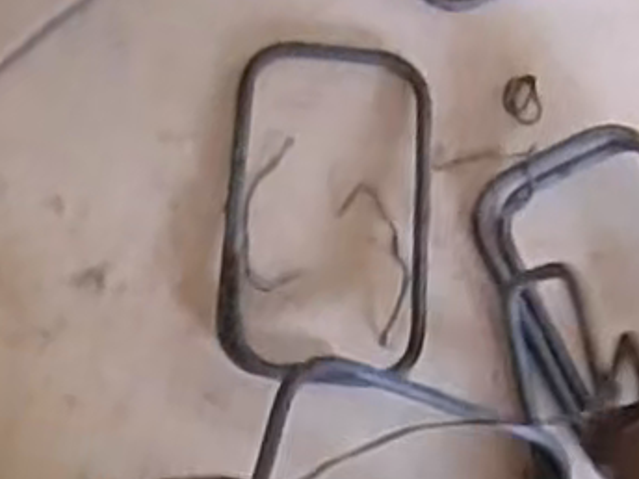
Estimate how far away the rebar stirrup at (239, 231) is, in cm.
52.9
